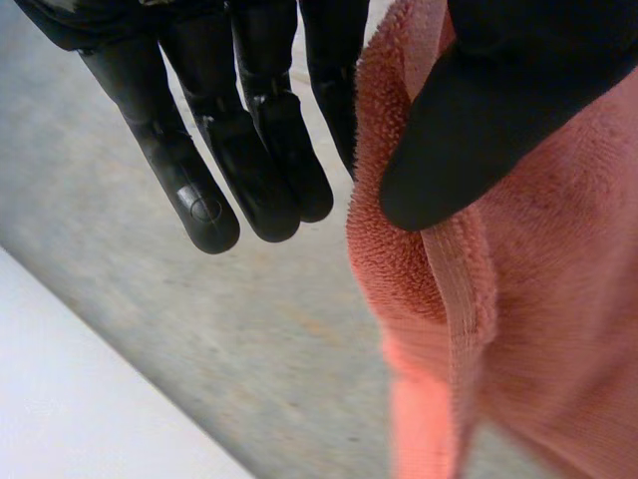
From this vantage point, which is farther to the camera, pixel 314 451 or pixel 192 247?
pixel 192 247

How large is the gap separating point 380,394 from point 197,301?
0.319m

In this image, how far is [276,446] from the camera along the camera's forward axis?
1.796ft

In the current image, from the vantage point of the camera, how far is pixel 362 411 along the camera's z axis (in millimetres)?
526

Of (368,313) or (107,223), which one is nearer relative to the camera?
(368,313)

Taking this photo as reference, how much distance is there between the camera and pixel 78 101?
0.827 m

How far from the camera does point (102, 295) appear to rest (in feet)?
2.276

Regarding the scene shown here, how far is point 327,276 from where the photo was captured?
0.580 m

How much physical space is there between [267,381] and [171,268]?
0.253 metres

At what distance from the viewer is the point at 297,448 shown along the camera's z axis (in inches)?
21.22

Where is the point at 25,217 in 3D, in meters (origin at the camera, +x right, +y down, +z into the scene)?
(-0.605, -0.053, 0.796)

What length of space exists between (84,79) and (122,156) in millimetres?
238

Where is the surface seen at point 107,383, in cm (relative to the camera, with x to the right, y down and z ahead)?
(-30.4, 20.1, 55.5)

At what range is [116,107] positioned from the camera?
0.789 metres

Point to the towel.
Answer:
(538, 330)

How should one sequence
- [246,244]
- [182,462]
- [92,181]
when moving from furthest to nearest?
[92,181] > [246,244] > [182,462]

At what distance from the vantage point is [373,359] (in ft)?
1.760

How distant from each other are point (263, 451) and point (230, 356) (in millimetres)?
142
